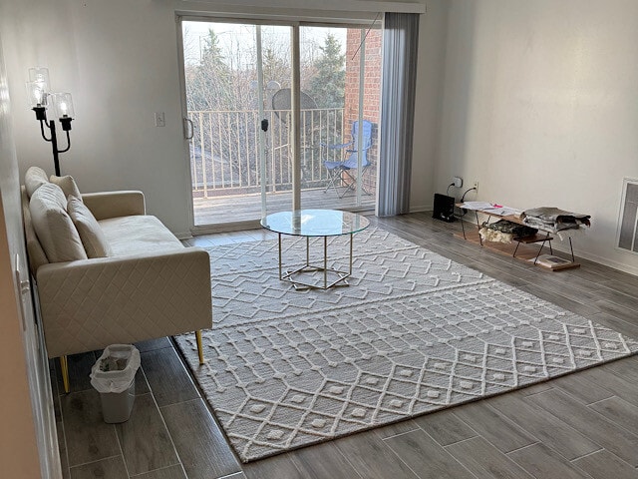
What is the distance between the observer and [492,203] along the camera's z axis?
18.4ft

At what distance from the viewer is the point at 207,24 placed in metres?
5.13

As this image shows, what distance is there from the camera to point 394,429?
2.40 m

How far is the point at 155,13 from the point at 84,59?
719mm

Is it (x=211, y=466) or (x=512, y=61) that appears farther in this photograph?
(x=512, y=61)

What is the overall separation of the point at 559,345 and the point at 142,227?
2755 millimetres

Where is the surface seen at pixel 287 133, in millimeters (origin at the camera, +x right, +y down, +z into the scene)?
(-324, -1096, 5723)

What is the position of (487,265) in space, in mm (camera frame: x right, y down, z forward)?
(1397, 218, 4582)

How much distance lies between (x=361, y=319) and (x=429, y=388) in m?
0.85

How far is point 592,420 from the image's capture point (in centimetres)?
246

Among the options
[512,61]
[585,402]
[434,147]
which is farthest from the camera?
[434,147]

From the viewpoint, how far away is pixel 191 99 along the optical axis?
5.27m

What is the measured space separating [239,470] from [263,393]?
1.74 ft

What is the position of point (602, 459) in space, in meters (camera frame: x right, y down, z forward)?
(1.13, 0.87, 2.20)

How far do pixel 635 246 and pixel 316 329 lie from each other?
271 cm

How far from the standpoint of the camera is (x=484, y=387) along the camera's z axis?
2701 mm

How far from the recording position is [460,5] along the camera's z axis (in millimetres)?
5762

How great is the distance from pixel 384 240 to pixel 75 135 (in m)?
2.87

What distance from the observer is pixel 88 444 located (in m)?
2.27

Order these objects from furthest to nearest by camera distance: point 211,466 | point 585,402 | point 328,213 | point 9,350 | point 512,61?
point 512,61 > point 328,213 > point 585,402 > point 211,466 > point 9,350

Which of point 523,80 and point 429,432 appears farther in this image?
point 523,80

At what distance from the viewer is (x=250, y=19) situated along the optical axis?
5.20 m

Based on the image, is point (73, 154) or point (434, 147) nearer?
point (73, 154)
